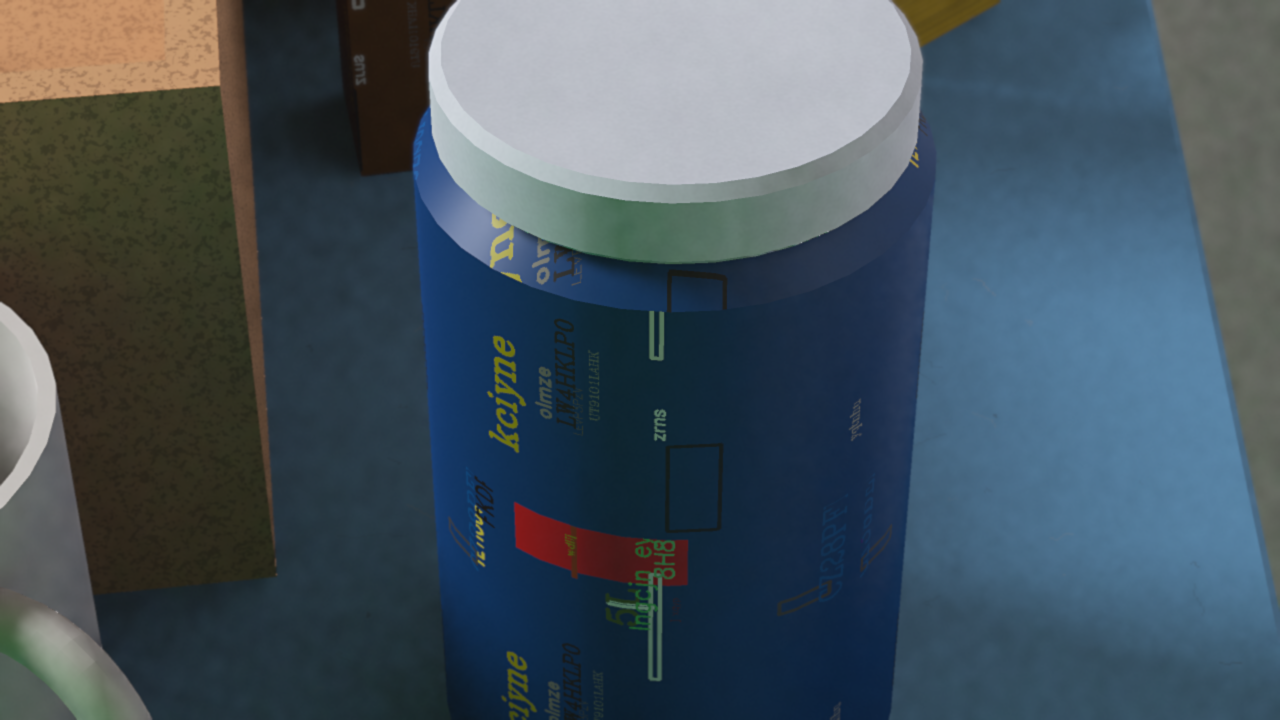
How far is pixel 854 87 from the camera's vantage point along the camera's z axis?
433mm

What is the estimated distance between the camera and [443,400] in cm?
46.5

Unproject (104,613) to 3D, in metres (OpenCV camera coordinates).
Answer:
(-0.107, 0.051, 0.557)

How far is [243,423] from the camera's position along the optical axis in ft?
1.765

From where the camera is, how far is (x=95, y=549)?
21.78 inches

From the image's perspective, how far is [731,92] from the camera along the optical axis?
432 mm

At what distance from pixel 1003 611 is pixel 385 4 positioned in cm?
20.5

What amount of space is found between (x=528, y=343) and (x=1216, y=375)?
0.757 feet

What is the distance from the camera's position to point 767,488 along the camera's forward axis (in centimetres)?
44.9

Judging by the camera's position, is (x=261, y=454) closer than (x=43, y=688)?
No

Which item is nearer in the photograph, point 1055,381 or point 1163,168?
point 1055,381

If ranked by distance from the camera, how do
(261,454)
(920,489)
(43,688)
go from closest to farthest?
(43,688), (261,454), (920,489)

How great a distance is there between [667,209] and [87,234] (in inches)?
5.45

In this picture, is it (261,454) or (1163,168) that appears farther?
(1163,168)

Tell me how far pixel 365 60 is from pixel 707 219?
0.251 m

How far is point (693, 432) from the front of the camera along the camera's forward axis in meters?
0.438

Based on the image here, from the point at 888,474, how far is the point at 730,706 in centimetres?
4.9

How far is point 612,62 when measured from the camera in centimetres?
43.9

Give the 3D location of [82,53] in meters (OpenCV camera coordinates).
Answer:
(-0.142, -0.078, 0.708)

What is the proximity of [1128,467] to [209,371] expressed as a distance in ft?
0.646

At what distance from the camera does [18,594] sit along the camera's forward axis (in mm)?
444

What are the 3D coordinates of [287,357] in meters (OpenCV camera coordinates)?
(-0.079, -0.001, 0.619)

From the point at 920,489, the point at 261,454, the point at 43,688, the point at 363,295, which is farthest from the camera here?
the point at 363,295
